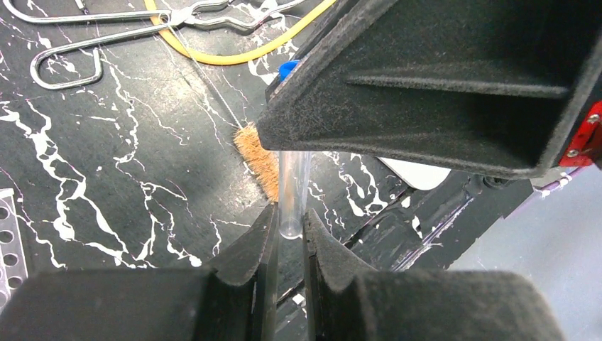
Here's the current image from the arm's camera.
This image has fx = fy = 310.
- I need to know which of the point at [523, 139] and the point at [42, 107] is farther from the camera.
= point at [42, 107]
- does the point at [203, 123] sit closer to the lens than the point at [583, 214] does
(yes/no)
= yes
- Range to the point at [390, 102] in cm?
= 8.5
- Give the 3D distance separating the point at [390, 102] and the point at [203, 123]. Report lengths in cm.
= 22.1
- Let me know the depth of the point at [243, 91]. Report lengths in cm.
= 28.4
